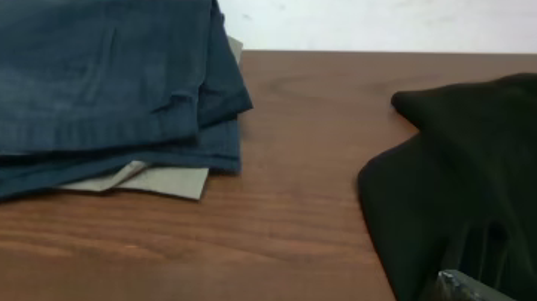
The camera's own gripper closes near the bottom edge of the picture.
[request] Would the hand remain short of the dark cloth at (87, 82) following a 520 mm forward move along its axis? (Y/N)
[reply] N.
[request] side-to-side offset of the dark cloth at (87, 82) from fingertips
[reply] Left 9.5 cm.
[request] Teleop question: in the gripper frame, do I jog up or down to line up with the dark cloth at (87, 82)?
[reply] Down.
